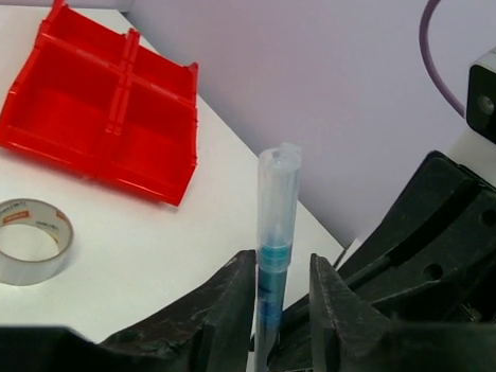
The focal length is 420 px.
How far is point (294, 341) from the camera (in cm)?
17.2
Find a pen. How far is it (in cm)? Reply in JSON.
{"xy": [277, 253], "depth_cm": 13.0}
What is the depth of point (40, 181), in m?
0.53
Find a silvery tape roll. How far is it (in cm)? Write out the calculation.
Location: (38, 214)
Endpoints: (10, 283), (38, 200)
Span in the image = sqrt((38 - 10)^2 + (283 - 200)^2) = 88 px
Physical span: about 9.4 cm
Depth = focal length * physical span / span in the image = 420 * 9.4 / 88 = 44.9 cm
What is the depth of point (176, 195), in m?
0.60
